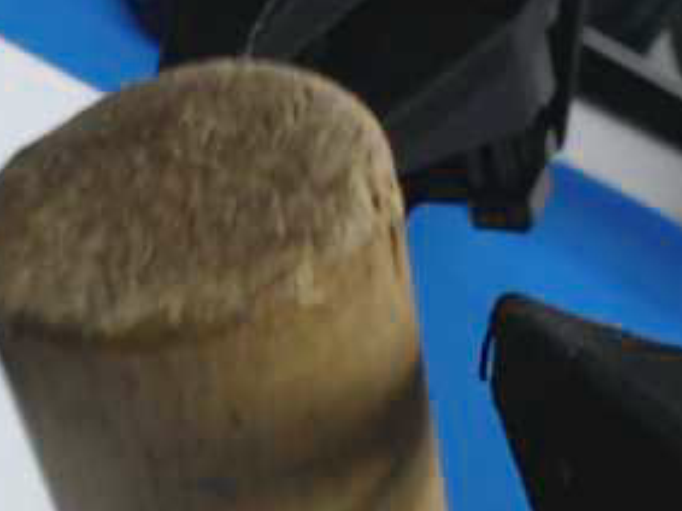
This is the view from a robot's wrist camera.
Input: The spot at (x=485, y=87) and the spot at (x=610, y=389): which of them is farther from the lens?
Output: spot at (x=485, y=87)
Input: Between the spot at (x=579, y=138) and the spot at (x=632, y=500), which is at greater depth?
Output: spot at (x=579, y=138)
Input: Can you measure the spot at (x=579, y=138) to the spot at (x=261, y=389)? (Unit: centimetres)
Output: 69.3
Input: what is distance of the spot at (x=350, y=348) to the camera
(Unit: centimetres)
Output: 14.1
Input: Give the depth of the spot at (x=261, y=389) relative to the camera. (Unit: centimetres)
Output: 13.7
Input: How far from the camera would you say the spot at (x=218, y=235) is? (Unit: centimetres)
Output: 13.9
